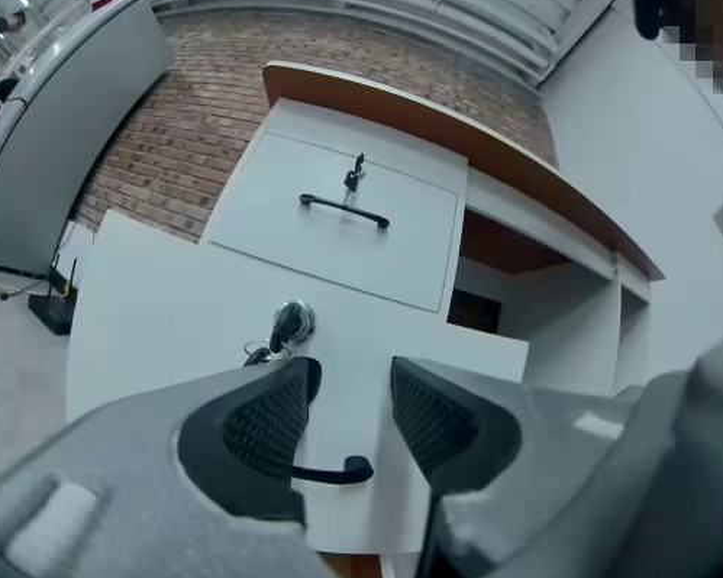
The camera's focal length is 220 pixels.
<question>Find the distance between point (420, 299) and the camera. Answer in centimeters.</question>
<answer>27.0 centimetres.</answer>
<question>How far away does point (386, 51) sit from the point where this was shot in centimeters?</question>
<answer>92.7 centimetres.</answer>
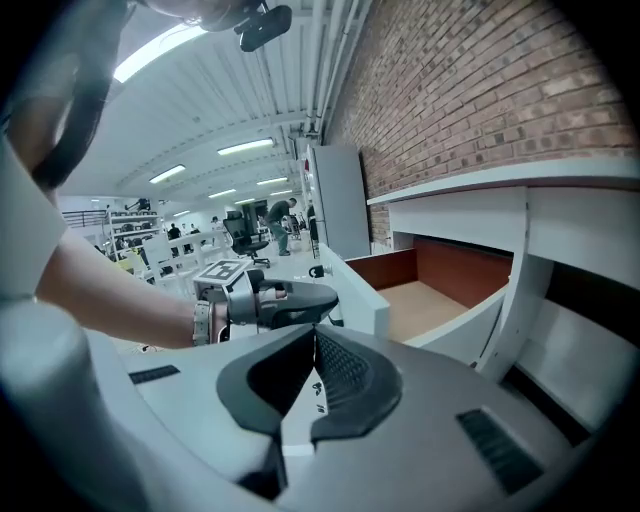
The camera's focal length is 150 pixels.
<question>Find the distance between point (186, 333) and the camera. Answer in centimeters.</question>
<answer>12.6 centimetres.</answer>
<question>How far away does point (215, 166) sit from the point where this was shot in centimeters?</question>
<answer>366.2 centimetres.</answer>
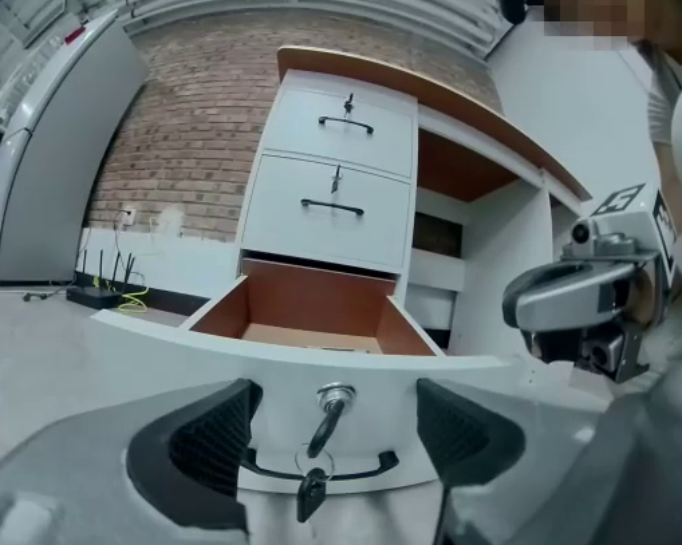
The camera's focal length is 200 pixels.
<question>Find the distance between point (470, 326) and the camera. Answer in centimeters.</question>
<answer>77.3 centimetres.</answer>
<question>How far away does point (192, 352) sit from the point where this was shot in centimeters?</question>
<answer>8.1 centimetres.</answer>
